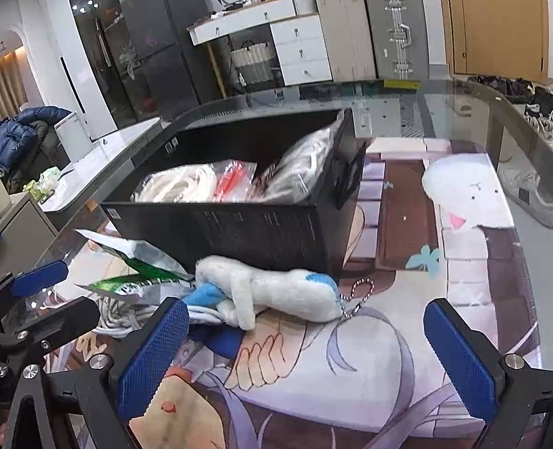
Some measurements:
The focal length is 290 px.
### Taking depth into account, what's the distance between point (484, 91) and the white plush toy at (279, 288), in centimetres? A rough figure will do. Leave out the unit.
52

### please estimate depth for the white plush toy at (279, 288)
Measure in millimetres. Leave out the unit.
149

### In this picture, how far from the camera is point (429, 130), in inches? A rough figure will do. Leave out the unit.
13

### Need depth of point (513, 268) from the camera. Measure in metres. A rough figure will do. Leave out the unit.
0.14

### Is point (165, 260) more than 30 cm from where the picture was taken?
no

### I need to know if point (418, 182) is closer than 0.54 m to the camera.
yes

